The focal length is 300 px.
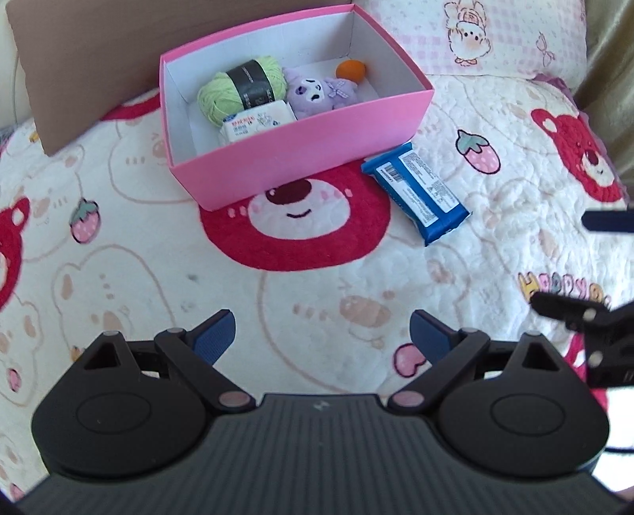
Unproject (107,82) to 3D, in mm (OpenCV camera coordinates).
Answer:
(-345, -263, 332)

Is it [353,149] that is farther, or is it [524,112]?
[524,112]

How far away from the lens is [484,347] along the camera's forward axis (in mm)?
80

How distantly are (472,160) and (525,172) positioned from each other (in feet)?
0.312

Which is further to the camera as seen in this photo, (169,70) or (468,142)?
(468,142)

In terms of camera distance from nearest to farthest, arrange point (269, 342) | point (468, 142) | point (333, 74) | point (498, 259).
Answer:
1. point (269, 342)
2. point (498, 259)
3. point (468, 142)
4. point (333, 74)

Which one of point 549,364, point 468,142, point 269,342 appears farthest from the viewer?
point 468,142

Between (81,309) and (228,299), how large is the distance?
21.7 cm

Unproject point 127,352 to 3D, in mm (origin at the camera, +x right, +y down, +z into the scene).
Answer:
(-59, 33, 73)

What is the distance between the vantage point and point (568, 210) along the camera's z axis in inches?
13.19

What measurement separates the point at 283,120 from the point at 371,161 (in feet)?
0.378

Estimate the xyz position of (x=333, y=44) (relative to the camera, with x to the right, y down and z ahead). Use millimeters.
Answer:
(21, -310, 385)

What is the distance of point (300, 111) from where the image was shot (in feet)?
1.132

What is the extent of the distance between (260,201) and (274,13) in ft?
0.999

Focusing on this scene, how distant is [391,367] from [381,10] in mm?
492

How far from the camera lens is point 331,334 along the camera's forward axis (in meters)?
0.287

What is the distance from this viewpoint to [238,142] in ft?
0.799

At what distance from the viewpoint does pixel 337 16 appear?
1.081 ft

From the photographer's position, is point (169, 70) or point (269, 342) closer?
point (269, 342)

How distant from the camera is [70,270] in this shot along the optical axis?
0.995ft

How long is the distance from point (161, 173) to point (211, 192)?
0.397ft

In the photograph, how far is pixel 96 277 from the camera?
30.3 centimetres

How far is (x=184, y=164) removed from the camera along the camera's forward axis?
0.239m
